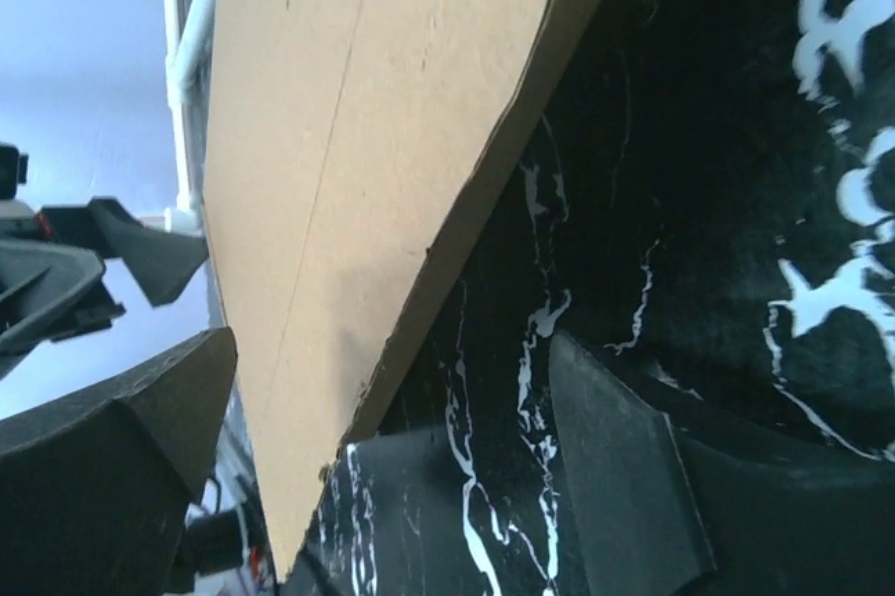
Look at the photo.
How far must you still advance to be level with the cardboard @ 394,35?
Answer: Roughly 1.7 in.
